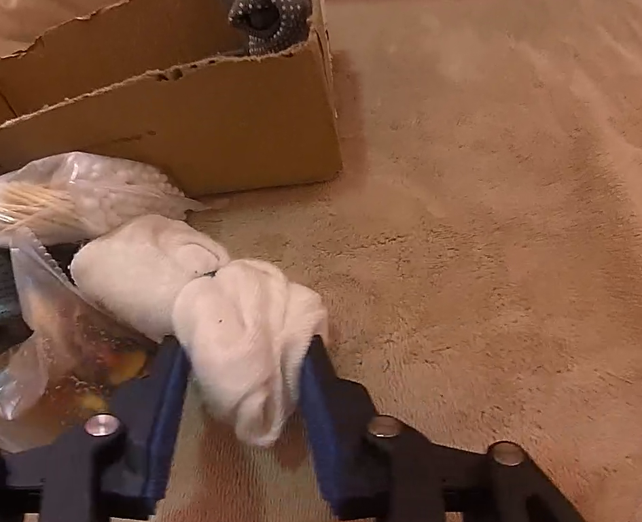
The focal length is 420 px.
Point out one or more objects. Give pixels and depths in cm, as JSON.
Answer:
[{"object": "open cardboard box", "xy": [193, 126], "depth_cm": 14.7}, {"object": "cotton-swab bag", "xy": [71, 200], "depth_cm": 12.2}, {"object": "dotted grey sock", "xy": [272, 17], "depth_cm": 14.4}]

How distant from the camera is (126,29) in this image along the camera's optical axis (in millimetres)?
215

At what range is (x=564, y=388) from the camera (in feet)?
0.37

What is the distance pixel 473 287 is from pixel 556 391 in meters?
0.05

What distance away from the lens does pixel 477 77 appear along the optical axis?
202 mm

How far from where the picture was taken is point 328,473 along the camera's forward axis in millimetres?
76

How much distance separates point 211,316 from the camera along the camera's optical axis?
112mm

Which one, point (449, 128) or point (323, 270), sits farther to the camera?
point (449, 128)

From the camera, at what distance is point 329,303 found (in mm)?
147

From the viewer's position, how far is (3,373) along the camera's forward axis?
103mm

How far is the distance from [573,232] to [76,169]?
183 mm

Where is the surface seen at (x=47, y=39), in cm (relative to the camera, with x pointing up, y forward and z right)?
(15.3, 21.2, -18.1)

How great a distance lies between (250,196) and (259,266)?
0.06 meters

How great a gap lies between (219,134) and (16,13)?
1.234 feet

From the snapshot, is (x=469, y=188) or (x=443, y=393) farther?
(x=469, y=188)

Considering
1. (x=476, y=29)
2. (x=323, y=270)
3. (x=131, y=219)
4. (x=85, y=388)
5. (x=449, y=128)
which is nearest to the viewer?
(x=85, y=388)

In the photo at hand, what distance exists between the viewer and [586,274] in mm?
130

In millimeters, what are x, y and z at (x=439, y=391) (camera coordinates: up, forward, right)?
(-40, 122, 38)
